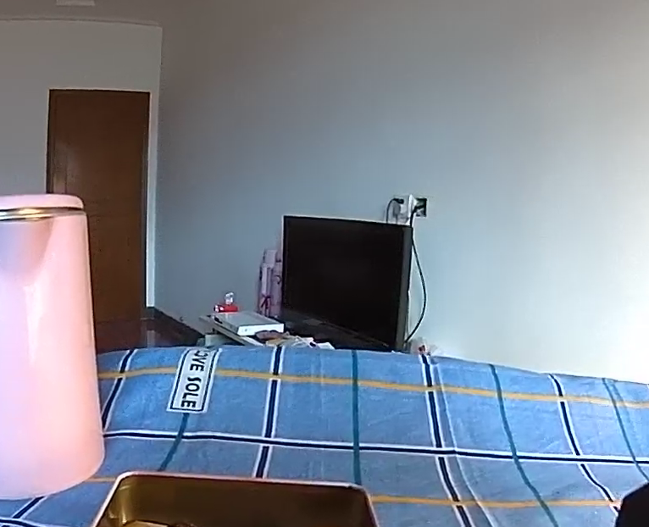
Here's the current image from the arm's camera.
**Give me the range from the camera to the spot at (6, 323). (in feet)**
1.0

**Is the spot at (384, 55) at less than 20 feet from the camera? True or false?**
true

**The spot at (597, 334) is less than 2 feet from camera, true? True or false?**
false

**Is it the spot at (296, 100) or the spot at (48, 285) that's farther from the camera?**
spot at (296, 100)

**Which is nearer in depth, the spot at (62, 38) or the spot at (24, 470)?**
spot at (24, 470)

**what's the real distance the spot at (597, 334) to the spot at (62, 38)
(in feet)**
14.2

